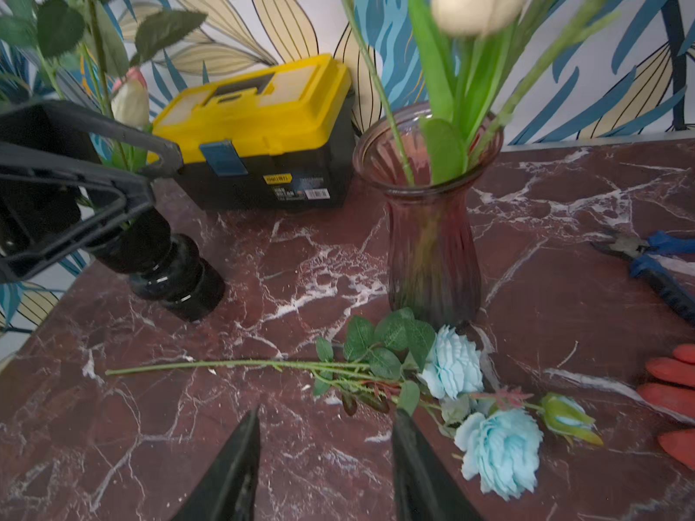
1. the depth at the spot at pixel (617, 337)? Reply in plain English.
Roughly 31.4 cm from the viewpoint.
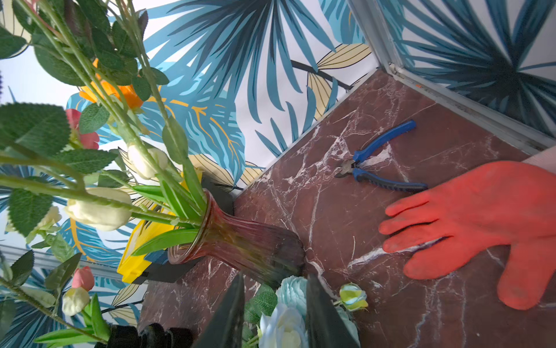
2. the depth at the spot at pixel (102, 75)? Reply in plain English.
Roughly 17.3 cm from the viewpoint.
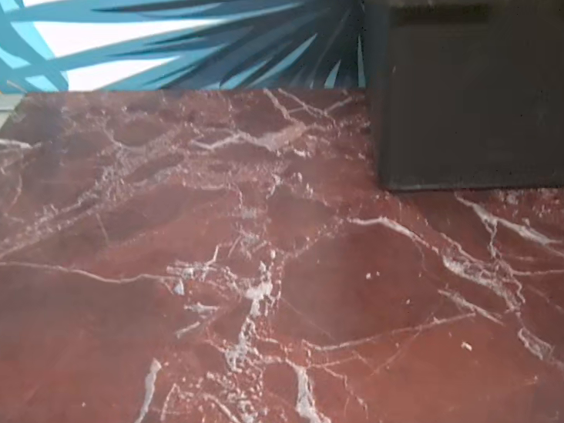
3. the depth at the spot at pixel (236, 158)? Reply in plain English.
Roughly 34.5 cm from the viewpoint.
